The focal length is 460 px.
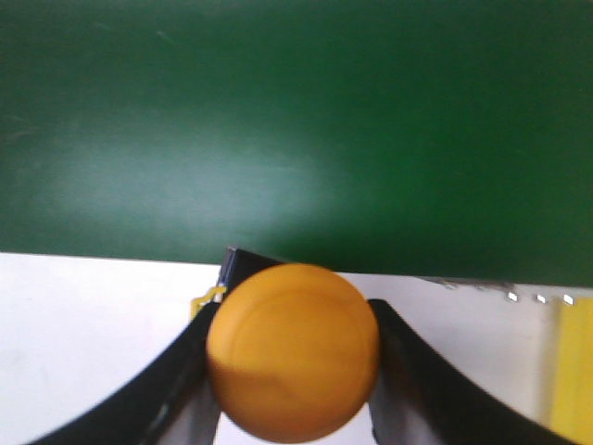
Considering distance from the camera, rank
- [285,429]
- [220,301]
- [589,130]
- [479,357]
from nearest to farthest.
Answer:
[285,429], [220,301], [589,130], [479,357]

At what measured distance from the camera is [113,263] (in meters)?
0.304

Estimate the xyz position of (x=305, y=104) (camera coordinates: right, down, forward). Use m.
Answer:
(0.006, -0.056, 0.236)

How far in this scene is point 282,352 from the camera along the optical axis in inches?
3.62

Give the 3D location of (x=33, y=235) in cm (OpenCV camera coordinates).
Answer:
(-13.2, 1.2, 23.3)

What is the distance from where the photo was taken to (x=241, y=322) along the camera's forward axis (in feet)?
0.310

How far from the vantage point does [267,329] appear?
9.4 centimetres

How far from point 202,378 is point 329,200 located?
0.510 ft

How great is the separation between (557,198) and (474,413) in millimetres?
199

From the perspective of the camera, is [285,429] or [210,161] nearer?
[285,429]

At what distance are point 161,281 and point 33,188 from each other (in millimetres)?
100

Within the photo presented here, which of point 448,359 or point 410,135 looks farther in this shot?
point 448,359

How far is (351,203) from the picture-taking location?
23.3 cm

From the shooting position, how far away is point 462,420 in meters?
0.066

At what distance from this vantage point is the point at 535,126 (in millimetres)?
235

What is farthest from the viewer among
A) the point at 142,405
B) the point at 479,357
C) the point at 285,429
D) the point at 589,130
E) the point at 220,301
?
the point at 479,357

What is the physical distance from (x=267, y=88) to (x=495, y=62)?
0.118m

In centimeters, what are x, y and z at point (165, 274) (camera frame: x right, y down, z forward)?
(-8.5, 4.2, 30.3)

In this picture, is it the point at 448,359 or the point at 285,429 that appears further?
the point at 448,359

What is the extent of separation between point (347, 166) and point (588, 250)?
5.03 inches

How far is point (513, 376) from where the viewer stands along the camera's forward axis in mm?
296

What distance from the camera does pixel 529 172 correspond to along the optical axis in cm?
23.3
